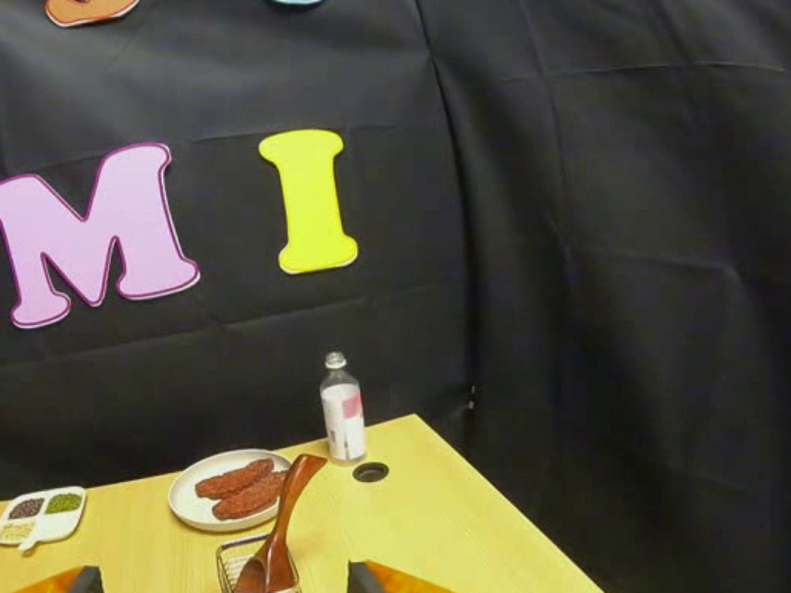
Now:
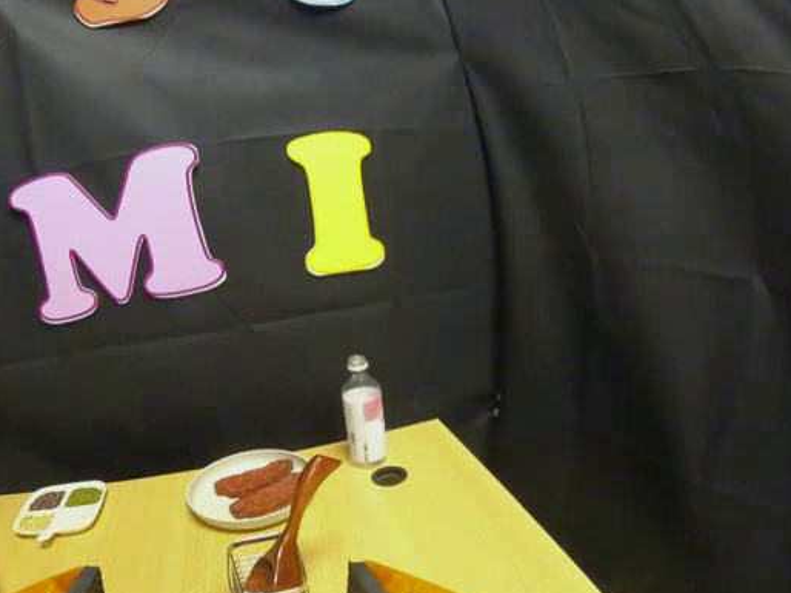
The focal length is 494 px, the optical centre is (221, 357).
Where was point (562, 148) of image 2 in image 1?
[535, 144]
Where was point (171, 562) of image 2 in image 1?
[158, 566]
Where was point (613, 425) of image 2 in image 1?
[591, 416]
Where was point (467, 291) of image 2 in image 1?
[440, 287]
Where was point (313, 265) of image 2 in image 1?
[286, 263]
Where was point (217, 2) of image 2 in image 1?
[190, 0]
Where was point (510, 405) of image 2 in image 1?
[484, 398]
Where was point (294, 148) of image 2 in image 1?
[266, 146]
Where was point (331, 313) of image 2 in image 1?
[306, 311]
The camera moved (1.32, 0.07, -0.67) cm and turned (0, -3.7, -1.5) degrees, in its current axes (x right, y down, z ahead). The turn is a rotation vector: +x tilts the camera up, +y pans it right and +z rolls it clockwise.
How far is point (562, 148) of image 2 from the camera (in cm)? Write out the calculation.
In image 1: (535, 144)
Lens distortion: too large to triangulate
Estimated depth ≈ 65.7 cm
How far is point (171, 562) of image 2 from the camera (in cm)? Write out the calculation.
In image 1: (158, 566)
Lens distortion: too large to triangulate
Estimated depth ≈ 60.5 cm
